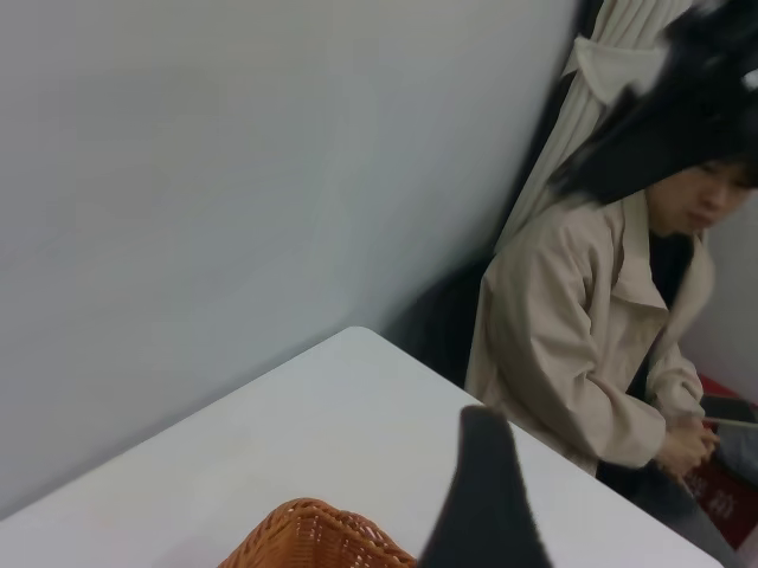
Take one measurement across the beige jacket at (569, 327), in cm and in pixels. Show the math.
Actual size: about 33.1 cm
Opposite edges: (478, 320), (678, 337)
Size in the image = sqrt((678 - 478)^2 + (337 - 320)^2) = 201 px
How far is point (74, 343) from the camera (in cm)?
61.5
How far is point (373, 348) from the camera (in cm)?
98.6
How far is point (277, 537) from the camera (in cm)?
52.7
